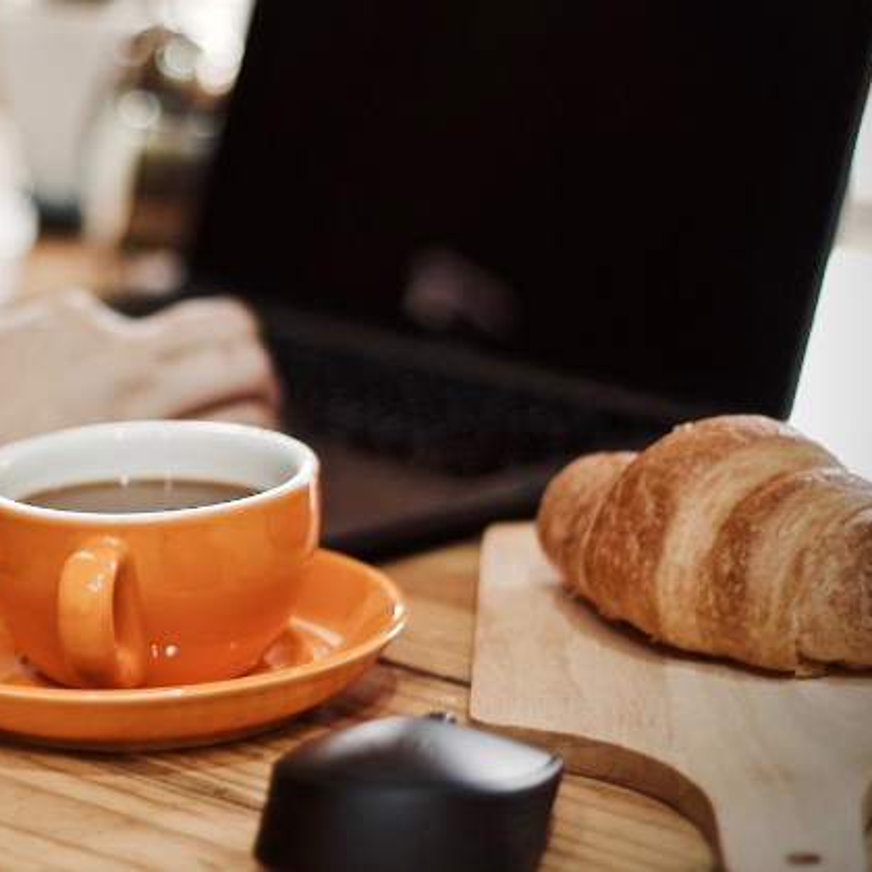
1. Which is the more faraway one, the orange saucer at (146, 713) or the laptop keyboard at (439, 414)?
laptop keyboard
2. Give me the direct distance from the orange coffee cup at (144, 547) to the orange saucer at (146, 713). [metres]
0.043
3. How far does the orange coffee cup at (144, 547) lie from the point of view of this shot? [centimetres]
60.6
